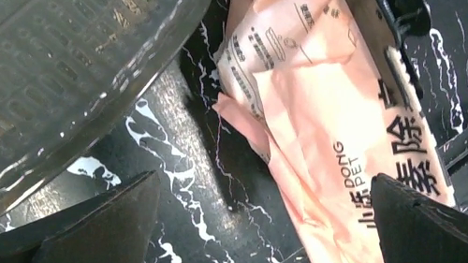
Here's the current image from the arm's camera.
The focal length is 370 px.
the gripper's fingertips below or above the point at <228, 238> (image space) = above
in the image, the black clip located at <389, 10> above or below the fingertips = above
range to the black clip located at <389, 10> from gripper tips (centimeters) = 11
